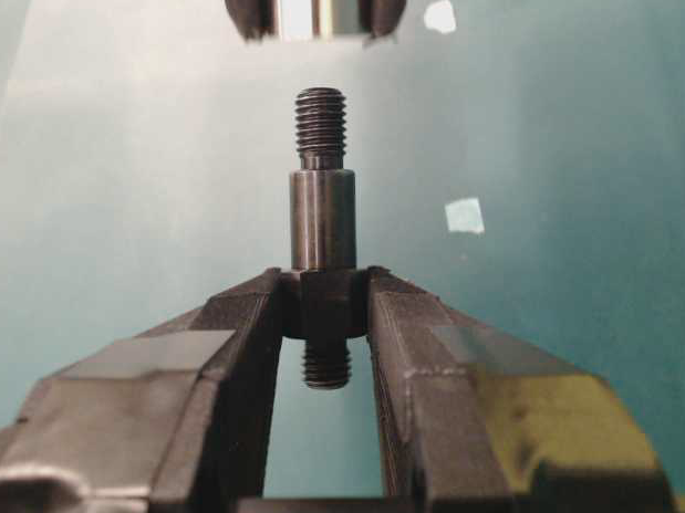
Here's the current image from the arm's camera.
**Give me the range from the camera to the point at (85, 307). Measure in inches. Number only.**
7.9

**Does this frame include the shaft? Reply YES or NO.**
YES.

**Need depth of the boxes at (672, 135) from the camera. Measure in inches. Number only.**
Not in frame.

